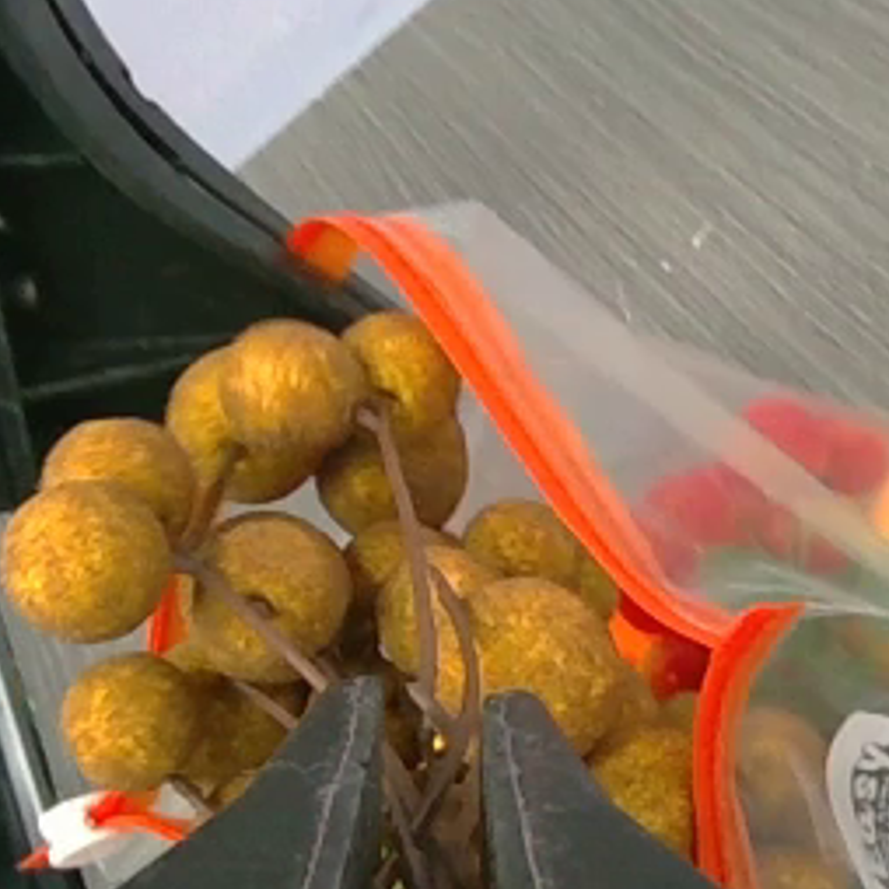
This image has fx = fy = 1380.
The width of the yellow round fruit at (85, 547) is 0.02 m.
